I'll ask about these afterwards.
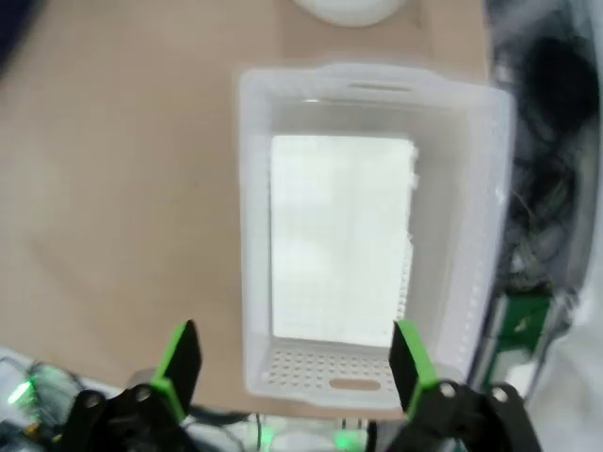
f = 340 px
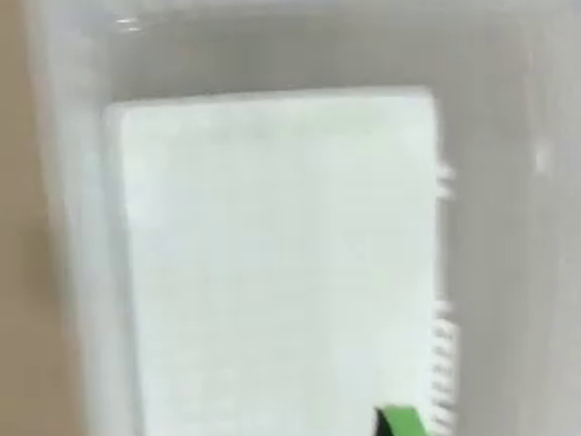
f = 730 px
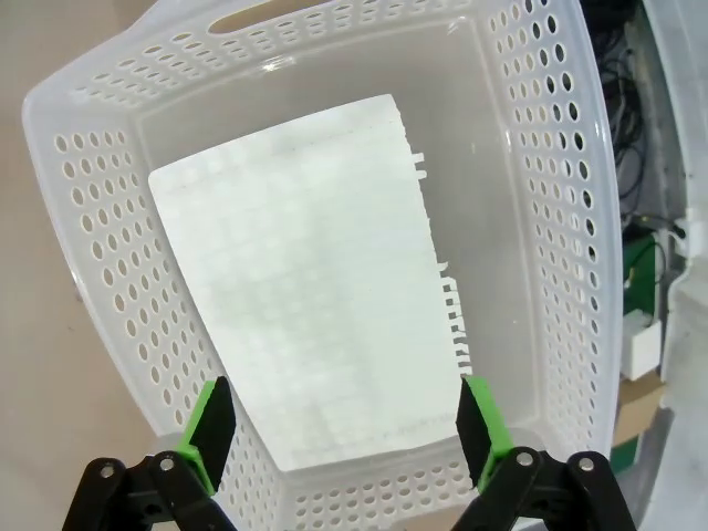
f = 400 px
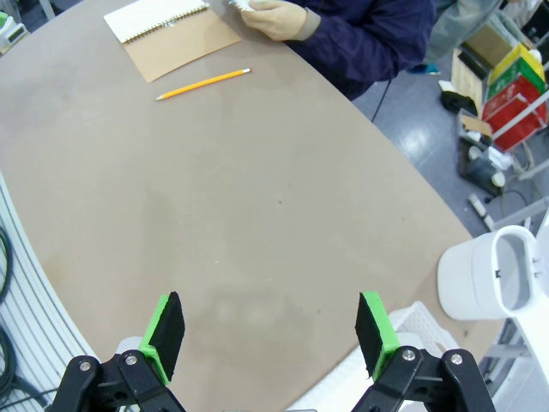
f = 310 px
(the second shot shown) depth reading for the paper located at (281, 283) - 0.309 m
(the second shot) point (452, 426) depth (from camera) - 0.334 m
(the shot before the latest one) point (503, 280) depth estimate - 0.218 m
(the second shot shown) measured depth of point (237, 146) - 0.297 m
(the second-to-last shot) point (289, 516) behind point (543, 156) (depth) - 0.066 m
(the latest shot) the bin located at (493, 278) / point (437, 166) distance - 1.470 m
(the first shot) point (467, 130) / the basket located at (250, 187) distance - 0.215 m
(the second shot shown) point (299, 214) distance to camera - 0.305 m
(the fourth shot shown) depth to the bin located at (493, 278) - 0.334 m
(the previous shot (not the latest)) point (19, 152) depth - 0.177 m
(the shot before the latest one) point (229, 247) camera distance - 0.202 m
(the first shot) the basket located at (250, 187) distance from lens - 0.264 m
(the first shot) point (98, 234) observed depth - 0.364 m
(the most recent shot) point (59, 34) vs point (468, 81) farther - Point (468, 81)
